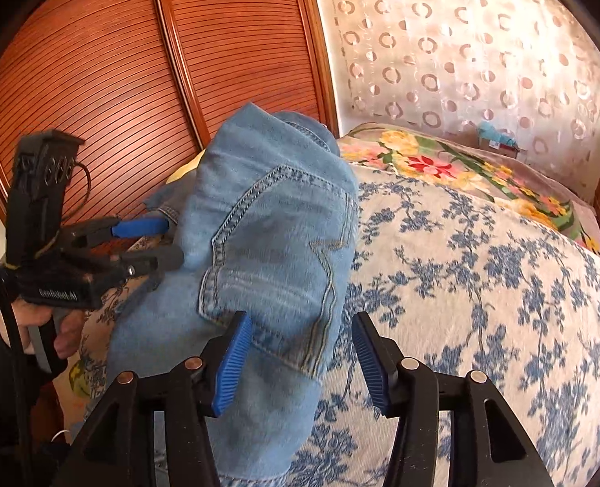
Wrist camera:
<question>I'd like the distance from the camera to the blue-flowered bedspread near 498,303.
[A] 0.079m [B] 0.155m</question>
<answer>[B] 0.155m</answer>
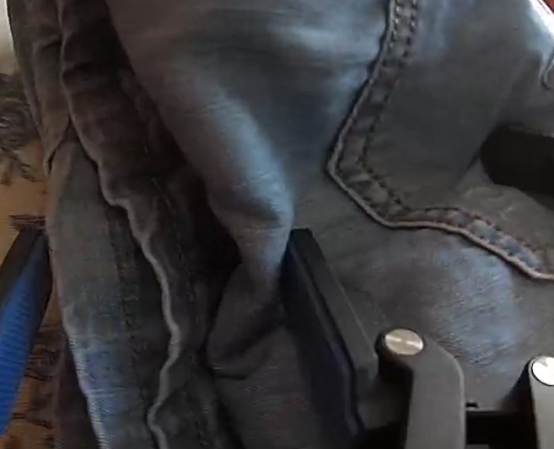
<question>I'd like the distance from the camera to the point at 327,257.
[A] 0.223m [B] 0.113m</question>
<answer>[B] 0.113m</answer>
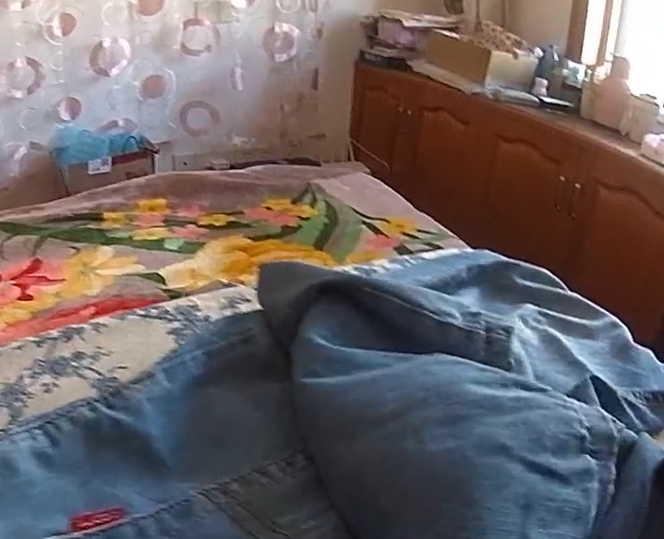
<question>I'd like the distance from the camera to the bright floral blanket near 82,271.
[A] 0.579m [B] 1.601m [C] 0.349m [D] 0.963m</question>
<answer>[D] 0.963m</answer>
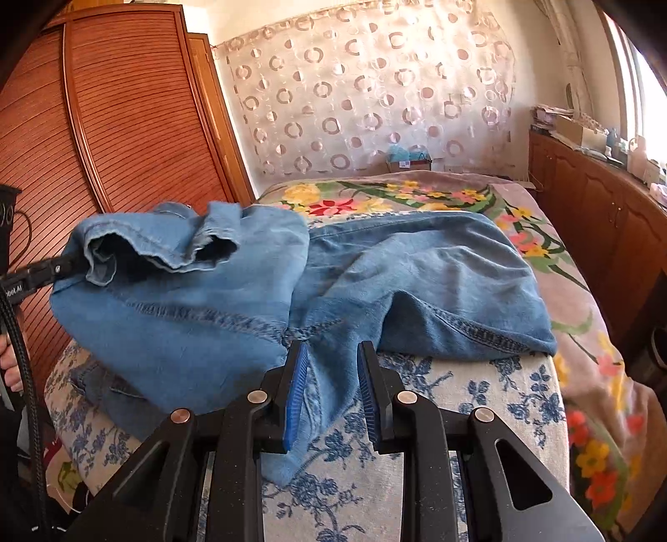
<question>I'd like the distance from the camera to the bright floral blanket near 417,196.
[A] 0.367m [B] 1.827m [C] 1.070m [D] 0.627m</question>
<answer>[C] 1.070m</answer>
